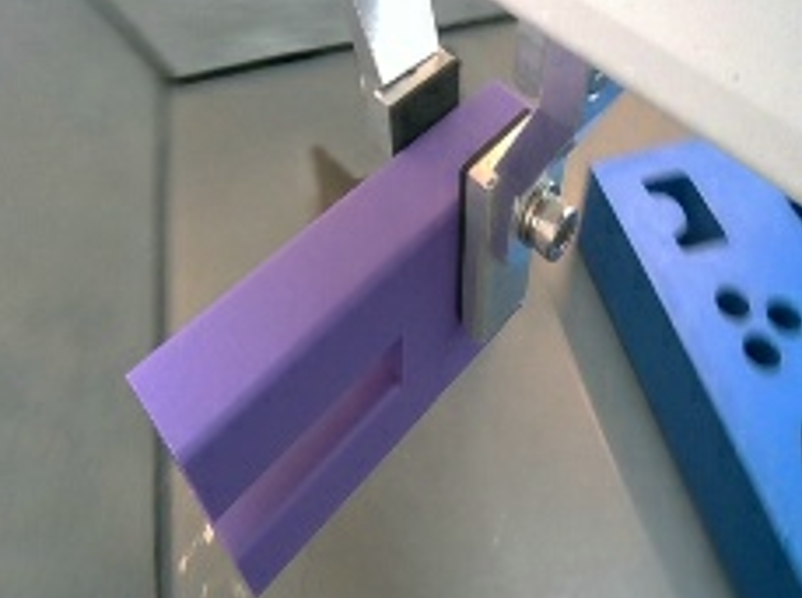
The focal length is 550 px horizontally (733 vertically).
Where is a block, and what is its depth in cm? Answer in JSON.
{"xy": [285, 393], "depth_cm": 10.5}
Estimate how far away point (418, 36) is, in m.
0.129
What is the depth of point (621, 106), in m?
0.465
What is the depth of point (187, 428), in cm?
9.5
